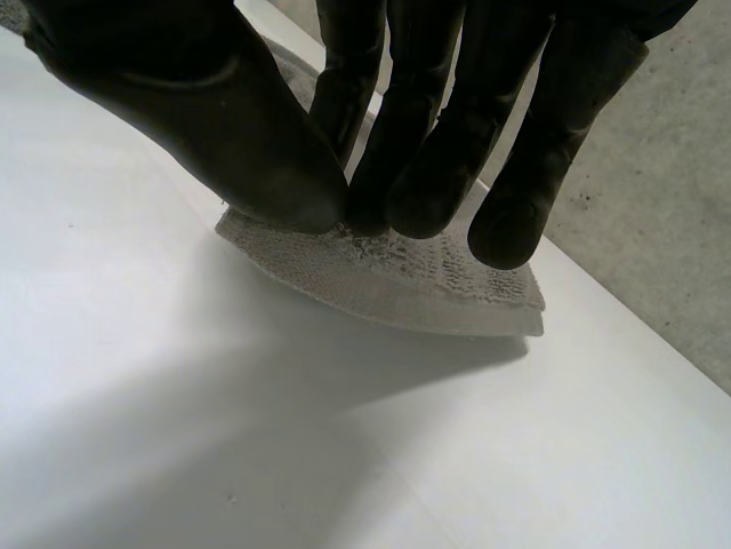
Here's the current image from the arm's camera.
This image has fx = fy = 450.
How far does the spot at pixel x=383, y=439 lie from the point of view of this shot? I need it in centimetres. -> 19.6 centimetres.
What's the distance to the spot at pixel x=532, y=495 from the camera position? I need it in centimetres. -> 22.1 centimetres.
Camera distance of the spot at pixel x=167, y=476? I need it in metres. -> 0.138 metres.
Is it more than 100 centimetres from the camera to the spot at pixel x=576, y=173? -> No.
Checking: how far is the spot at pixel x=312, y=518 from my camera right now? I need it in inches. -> 6.0 inches.
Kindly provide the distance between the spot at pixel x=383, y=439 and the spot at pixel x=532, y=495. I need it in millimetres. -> 88 millimetres.
